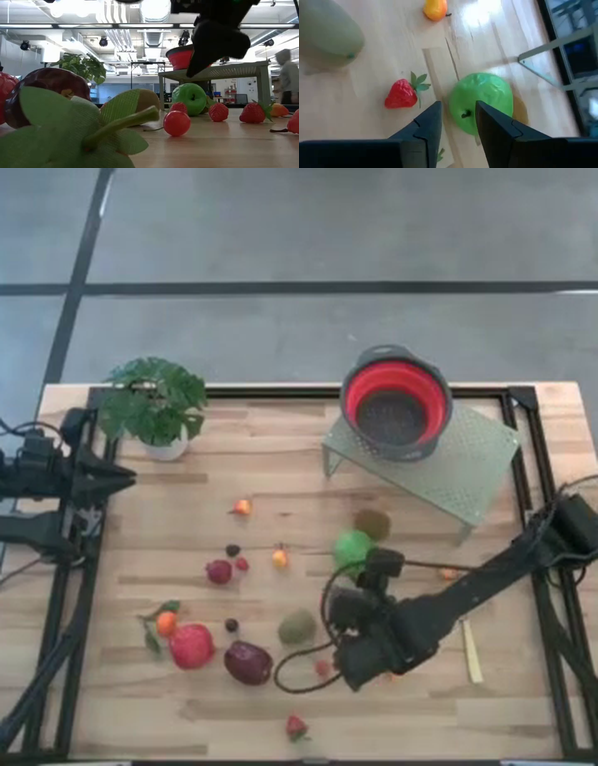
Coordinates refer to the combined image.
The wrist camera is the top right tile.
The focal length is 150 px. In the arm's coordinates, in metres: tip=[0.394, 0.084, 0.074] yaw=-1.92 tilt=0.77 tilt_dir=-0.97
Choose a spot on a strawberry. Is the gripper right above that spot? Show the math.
Strawberry: pixel (401, 95)
Spot straight below the gripper: (420, 113)
Error right in the image: about -0.029 m
Error up in the image: about 0.016 m
Image right, in the arm's axes = (cos(yaw), sin(yaw)) = (cos(-1.92), sin(-1.92)) = (-0.342, -0.940)
Image up, in the arm's axes = (-sin(yaw), cos(yaw)) = (0.940, -0.342)
Move = error right * image right + error up * image up = -0.029 * (-0.342, -0.940) + 0.016 * (0.940, -0.342) = (0.025, 0.022) m
Target = tip + move = (0.394, 0.084) + (0.025, 0.022) = (0.419, 0.106) m
Distance to move = sqrt(0.025^2 + 0.022^2) = 0.033 m
Lined up (within 0.02 m)? 0.033 >= 0.02, so no
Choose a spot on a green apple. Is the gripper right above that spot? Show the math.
Green apple: pixel (489, 89)
Spot straight below the gripper: (420, 113)
Error right in the image: about 0.049 m
Error up in the image: about 0.022 m
Image right, in the arm's axes = (cos(yaw), sin(yaw)) = (cos(-1.92), sin(-1.92)) = (-0.342, -0.940)
Image up, in the arm's axes = (-sin(yaw), cos(yaw)) = (0.940, -0.342)
Move = error right * image right + error up * image up = 0.049 * (-0.342, -0.940) + 0.022 * (0.940, -0.342) = (0.004, -0.054) m
Target = tip + move = (0.394, 0.084) + (0.004, -0.054) = (0.398, 0.030) m
Distance to move = sqrt(0.004^2 + (-0.054)^2) = 0.054 m
Lined up (within 0.02 m)? 0.054 >= 0.02, so no
